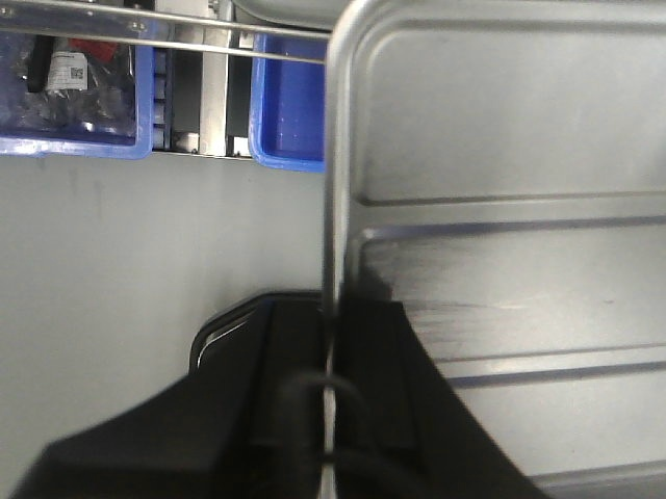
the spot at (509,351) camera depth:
152 millimetres
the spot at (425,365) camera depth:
91 millimetres
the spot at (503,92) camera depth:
124 millimetres
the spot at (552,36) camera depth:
122 millimetres
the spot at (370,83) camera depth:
117 millimetres
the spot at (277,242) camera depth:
1029 millimetres
